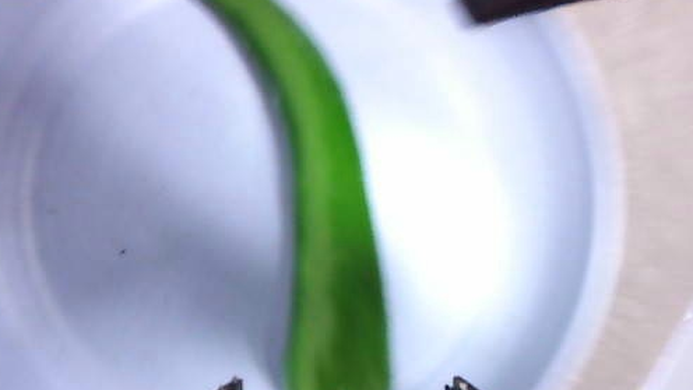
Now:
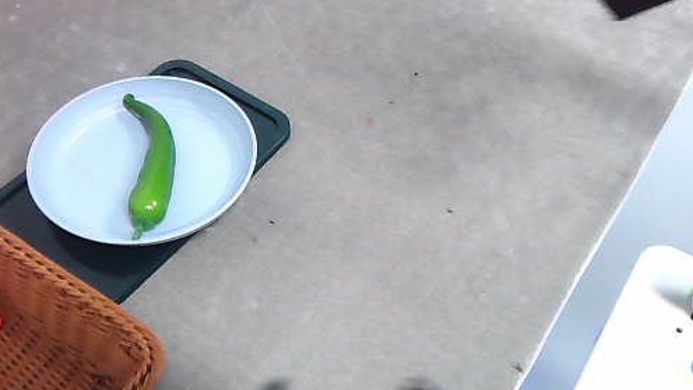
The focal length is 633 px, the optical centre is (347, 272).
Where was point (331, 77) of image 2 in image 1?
out of view
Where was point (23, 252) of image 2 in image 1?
out of view
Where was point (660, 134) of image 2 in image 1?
out of view
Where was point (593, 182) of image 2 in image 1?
out of view
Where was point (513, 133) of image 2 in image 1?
out of view
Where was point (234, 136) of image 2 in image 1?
out of view
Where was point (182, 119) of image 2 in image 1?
out of view
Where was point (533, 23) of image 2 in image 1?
out of view
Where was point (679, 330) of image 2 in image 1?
out of view
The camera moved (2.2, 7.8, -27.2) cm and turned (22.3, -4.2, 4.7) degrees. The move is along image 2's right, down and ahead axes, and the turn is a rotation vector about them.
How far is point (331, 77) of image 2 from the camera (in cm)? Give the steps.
In image 1: out of view, so can't triangulate
Depth by eye ≈ 68.2 cm
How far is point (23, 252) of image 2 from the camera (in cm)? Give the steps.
In image 1: out of view, so can't triangulate
Depth by eye ≈ 47.0 cm
